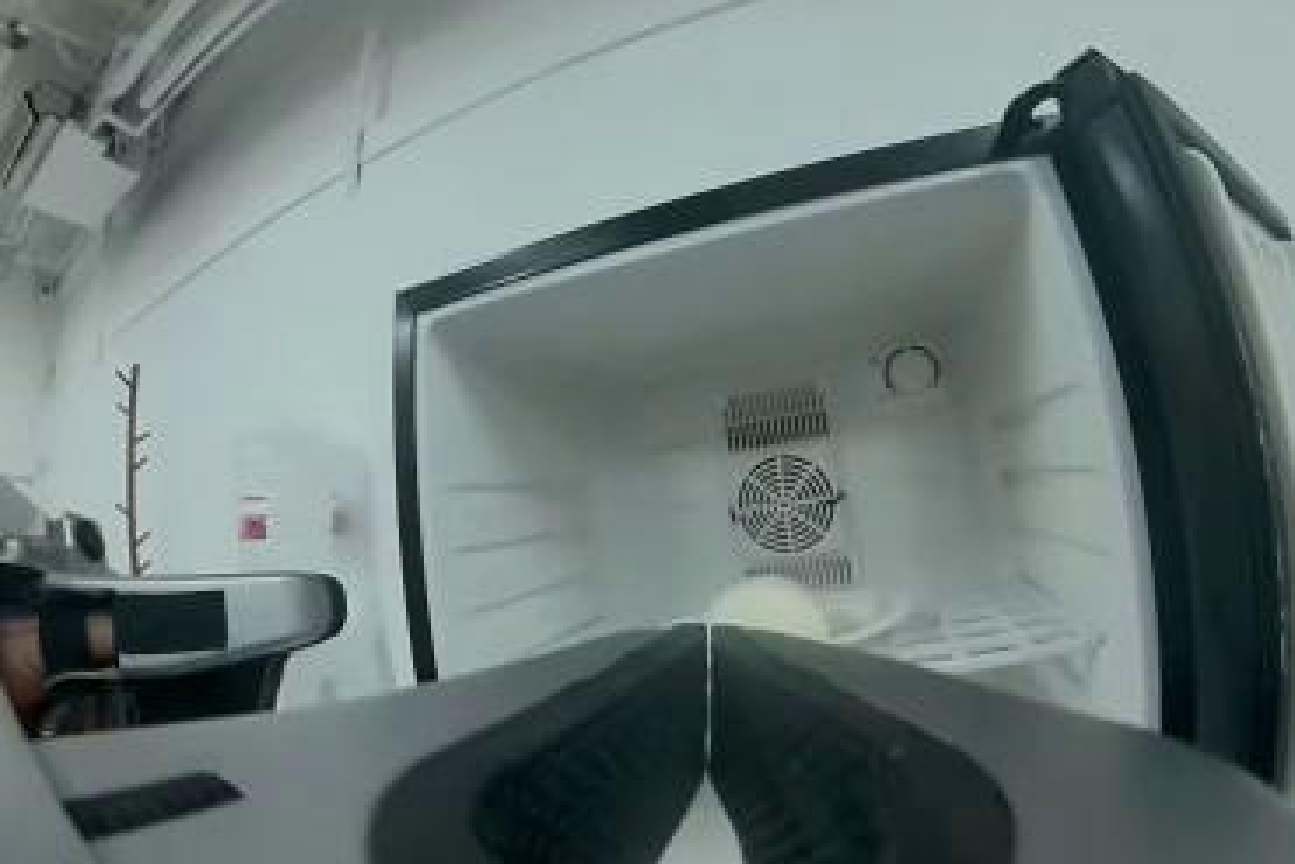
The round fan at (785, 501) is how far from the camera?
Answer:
Depth: 41.7 centimetres.
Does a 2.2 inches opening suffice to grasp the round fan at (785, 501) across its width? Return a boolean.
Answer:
False
